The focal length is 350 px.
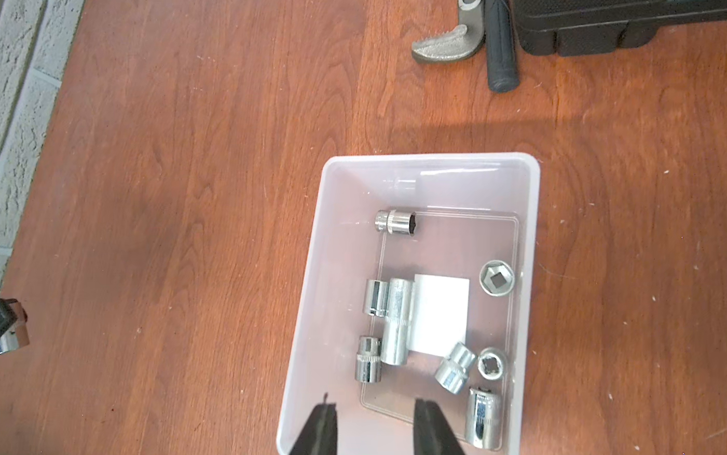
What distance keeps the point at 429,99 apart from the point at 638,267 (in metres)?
0.164

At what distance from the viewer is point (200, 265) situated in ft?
1.093

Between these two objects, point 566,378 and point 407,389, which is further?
point 407,389

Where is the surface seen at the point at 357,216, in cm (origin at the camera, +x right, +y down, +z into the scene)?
(-0.4, -0.6, 21.7)

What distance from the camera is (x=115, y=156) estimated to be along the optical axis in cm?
45.0

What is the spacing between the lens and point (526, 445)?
185mm

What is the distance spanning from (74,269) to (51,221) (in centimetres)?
10.8

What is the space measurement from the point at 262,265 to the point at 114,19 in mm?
492

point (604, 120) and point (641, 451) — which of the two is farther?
point (604, 120)

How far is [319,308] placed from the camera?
0.192 metres

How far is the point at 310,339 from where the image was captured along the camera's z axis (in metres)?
0.187

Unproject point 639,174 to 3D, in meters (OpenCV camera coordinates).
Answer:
(0.153, -0.027, 0.187)

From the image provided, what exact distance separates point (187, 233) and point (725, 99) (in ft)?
1.347

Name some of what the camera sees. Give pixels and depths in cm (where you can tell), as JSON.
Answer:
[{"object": "translucent storage box", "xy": [317, 271], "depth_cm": 19.0}, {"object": "held socket", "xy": [11, 338]}]

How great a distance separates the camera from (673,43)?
7.50 inches

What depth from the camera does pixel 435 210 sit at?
0.231 meters

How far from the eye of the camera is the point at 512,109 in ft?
0.739

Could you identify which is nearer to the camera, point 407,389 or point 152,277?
point 407,389
